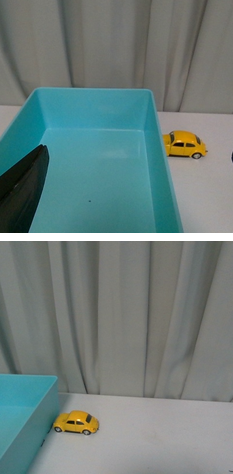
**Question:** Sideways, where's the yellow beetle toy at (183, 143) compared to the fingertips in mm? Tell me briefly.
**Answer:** 120 mm right, more or less.

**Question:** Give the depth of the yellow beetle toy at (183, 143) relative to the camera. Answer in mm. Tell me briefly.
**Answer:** 435 mm, roughly.

